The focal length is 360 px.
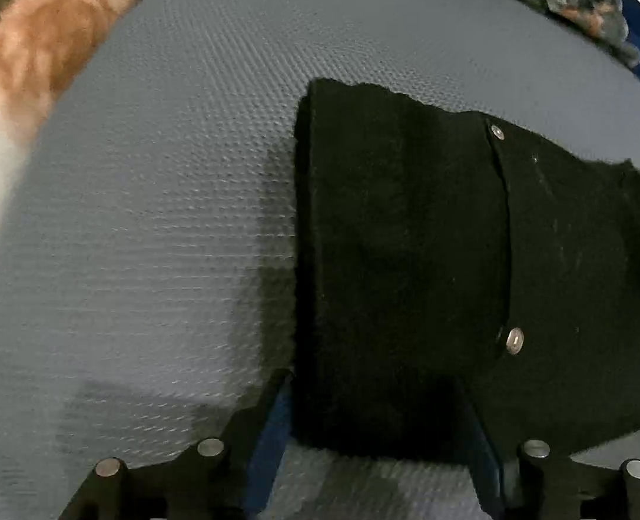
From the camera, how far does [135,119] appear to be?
0.187 metres

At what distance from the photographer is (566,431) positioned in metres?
0.133

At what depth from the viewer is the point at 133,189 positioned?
0.558 feet

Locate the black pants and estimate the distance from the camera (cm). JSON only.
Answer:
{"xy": [486, 274], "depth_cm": 13.4}

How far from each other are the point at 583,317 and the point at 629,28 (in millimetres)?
583

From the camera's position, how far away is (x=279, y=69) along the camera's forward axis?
0.710 feet

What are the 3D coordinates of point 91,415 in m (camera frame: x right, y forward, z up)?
(-0.102, 0.125, -0.064)

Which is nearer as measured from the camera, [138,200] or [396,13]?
[138,200]

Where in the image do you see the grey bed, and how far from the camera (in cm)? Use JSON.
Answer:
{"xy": [145, 213], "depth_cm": 16.6}

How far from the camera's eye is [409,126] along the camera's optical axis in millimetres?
146

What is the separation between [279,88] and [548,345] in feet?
0.682

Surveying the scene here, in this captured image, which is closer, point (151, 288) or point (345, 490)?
point (345, 490)

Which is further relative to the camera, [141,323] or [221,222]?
[221,222]

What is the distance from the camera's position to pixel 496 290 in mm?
133

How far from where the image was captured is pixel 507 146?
0.526 ft

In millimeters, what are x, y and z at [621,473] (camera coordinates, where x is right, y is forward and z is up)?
(68, 51, -49)

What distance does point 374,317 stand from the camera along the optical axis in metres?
0.120

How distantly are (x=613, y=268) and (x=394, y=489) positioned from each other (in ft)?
0.575

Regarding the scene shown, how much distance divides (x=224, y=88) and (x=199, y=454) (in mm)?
202
